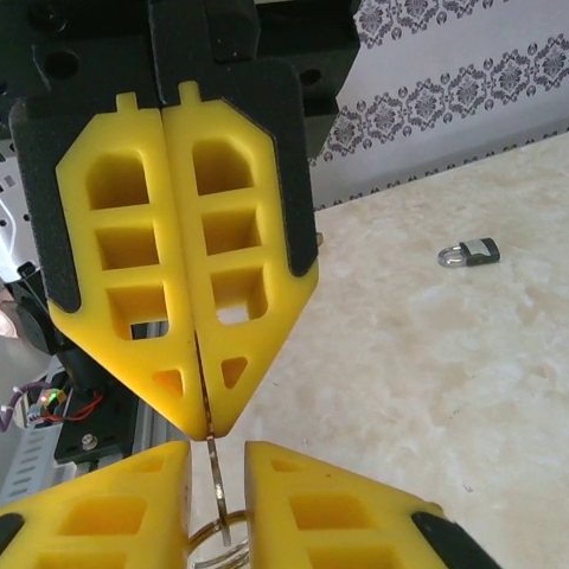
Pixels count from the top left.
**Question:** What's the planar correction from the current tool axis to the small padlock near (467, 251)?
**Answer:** 24.2 centimetres to the right and 8.8 centimetres down.

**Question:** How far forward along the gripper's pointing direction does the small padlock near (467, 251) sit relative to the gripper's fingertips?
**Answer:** About 34.6 centimetres.

